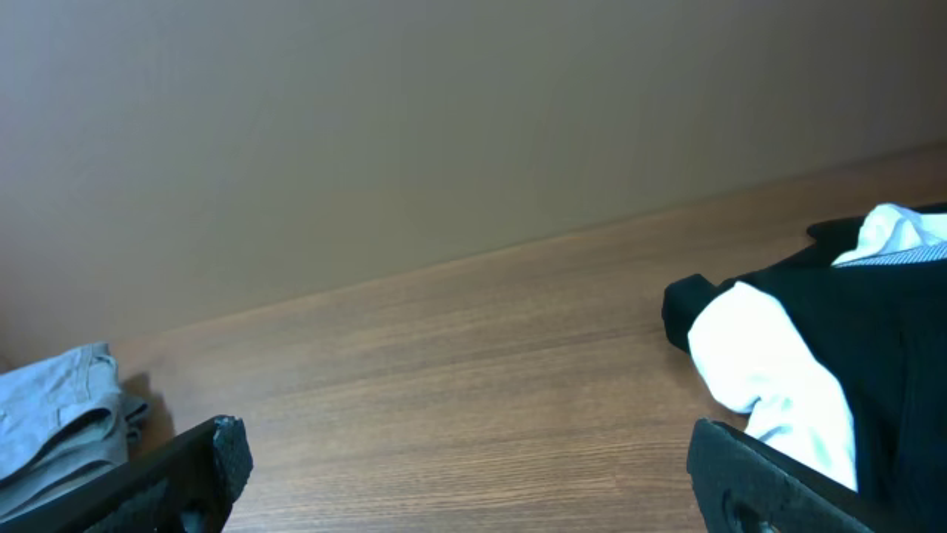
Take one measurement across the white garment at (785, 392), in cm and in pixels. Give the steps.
Physical span ~ 5.3 cm
Edges: (748, 421), (822, 366)
Span in pixels = sqrt((822 - 748)**2 + (421 - 366)**2) = 92 px
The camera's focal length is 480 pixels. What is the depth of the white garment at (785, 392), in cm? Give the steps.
Distance from the camera = focal length * physical span / span in pixels = 480 * 5.3 / 92 = 27.7 cm
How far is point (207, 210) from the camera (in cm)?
65.8
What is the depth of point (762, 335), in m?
0.307
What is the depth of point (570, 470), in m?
0.304
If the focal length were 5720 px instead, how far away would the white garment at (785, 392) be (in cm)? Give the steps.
Distance from the camera = focal length * physical span / span in pixels = 5720 * 5.3 / 92 = 329.5 cm
